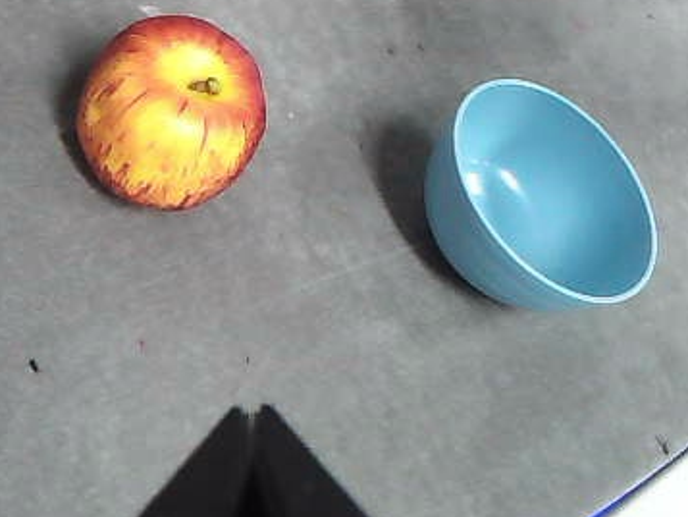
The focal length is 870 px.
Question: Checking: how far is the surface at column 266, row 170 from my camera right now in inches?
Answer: 16.3 in

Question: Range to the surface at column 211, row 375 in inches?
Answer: 13.8 in

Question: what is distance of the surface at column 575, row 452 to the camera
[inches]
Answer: 17.4 in

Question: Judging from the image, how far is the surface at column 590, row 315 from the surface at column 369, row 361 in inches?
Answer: 6.1 in

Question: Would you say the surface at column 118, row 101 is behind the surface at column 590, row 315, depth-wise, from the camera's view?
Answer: No

